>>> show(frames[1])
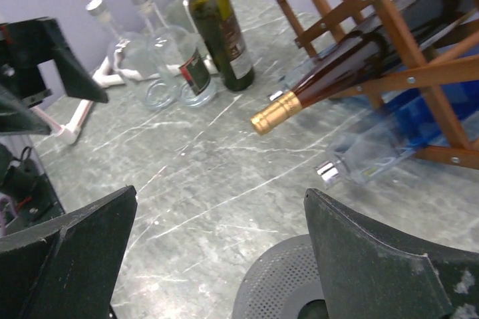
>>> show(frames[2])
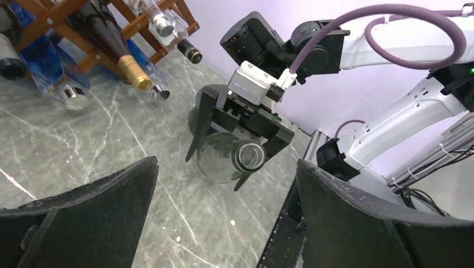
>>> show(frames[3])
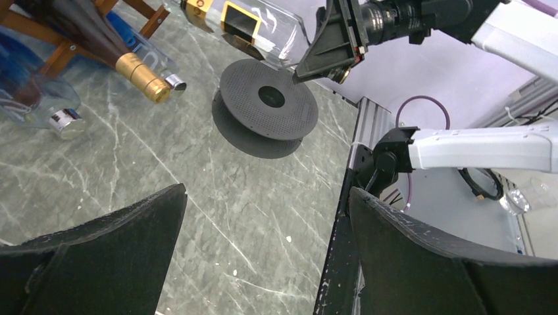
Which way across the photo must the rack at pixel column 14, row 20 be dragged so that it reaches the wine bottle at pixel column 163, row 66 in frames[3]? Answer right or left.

right

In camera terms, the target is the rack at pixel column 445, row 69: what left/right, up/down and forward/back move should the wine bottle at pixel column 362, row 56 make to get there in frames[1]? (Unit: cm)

right by 4.2, then down by 3.9, then back by 7.8

